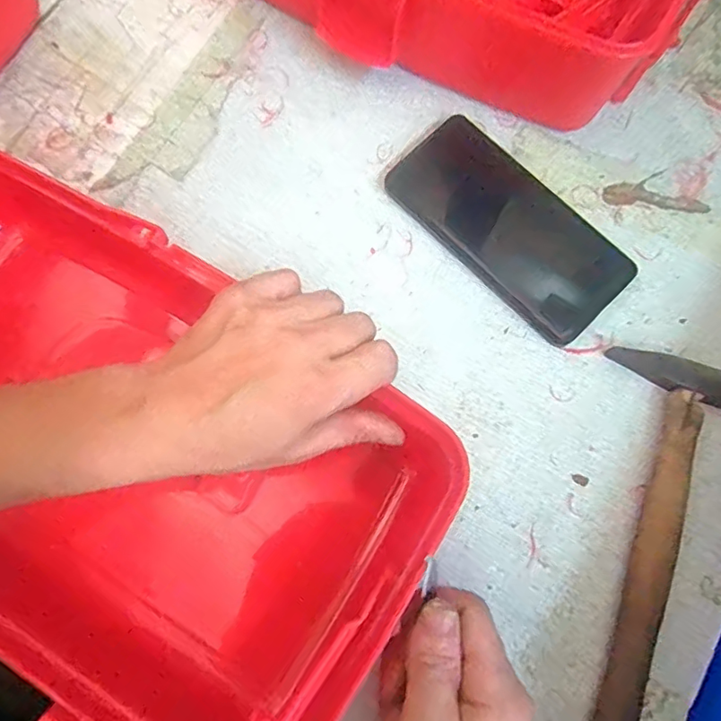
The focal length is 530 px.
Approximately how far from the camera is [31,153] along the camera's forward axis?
0.38 m

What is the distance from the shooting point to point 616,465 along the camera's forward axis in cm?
32.8

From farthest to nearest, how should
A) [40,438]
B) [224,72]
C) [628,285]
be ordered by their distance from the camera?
[224,72] → [628,285] → [40,438]

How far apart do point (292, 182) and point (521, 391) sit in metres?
0.21

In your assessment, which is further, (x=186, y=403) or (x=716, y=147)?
(x=716, y=147)

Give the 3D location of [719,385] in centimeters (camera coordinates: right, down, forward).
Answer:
(22.0, 1.5, 32.7)

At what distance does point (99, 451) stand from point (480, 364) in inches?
8.90

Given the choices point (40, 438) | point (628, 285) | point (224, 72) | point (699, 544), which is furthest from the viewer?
point (224, 72)

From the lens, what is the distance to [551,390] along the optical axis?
1.125ft

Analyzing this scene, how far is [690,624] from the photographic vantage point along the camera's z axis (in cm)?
31.0

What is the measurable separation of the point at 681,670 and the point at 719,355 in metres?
0.19

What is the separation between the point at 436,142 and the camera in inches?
14.83

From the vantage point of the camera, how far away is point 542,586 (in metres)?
0.32

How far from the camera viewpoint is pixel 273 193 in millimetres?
375

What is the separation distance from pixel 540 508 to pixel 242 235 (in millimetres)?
264

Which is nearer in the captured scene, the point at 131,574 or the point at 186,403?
the point at 186,403

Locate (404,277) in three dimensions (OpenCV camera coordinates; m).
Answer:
(0.030, -0.056, 0.360)

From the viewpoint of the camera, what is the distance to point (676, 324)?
0.35 m

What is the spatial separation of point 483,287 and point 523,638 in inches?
8.50

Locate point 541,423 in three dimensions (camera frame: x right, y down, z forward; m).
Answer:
(0.115, 0.040, 0.339)

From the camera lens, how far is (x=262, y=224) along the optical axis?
37.1cm

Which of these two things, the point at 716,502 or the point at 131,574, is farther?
the point at 716,502
